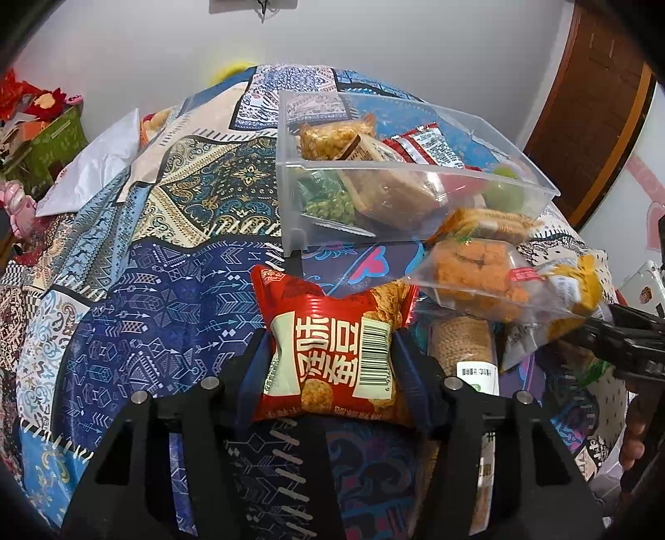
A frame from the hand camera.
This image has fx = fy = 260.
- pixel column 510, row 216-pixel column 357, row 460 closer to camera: pixel column 357, row 460
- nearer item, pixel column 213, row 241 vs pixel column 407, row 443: pixel column 407, row 443
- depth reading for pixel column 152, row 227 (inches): 7
